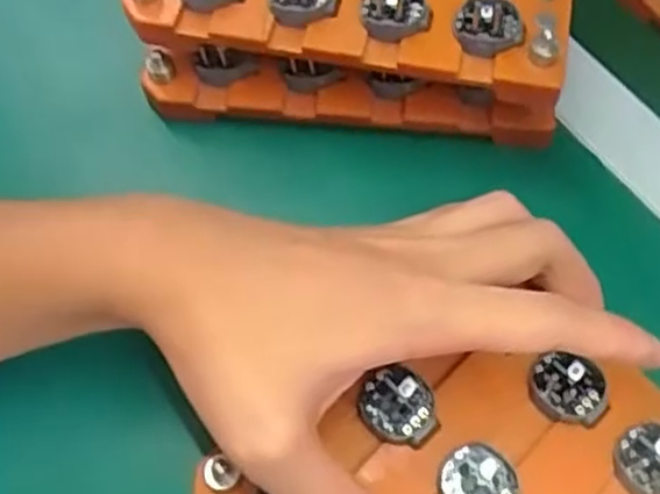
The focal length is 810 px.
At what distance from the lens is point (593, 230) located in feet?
1.192

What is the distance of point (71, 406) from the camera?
1.120 ft

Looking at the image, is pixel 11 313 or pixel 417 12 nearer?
pixel 11 313

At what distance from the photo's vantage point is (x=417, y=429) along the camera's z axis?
28.9 cm

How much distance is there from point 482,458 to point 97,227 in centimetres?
15.2

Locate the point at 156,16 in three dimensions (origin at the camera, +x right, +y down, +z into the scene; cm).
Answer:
(-7.1, -9.6, 33.7)

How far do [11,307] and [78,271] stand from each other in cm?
2.7

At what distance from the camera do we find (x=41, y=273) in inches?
10.45

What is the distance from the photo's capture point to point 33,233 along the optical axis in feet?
0.903

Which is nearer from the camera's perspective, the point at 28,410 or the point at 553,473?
the point at 553,473

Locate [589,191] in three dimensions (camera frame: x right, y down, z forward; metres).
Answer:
(0.118, -0.025, 0.356)

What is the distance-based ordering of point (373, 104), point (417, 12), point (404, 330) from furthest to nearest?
point (373, 104)
point (417, 12)
point (404, 330)

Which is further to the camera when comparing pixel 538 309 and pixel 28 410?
pixel 28 410

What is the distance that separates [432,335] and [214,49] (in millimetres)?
177

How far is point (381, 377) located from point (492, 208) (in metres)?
0.074

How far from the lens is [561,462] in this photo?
28.4 centimetres

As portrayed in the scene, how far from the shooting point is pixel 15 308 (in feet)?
0.887

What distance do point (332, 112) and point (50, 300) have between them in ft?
0.497

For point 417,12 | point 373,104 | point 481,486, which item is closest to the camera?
point 481,486

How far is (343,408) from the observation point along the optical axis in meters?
0.288

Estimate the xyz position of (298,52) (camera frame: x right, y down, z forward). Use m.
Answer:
(-0.013, -0.081, 0.332)

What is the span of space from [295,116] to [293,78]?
0.017m

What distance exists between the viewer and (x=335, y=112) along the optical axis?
0.361 meters
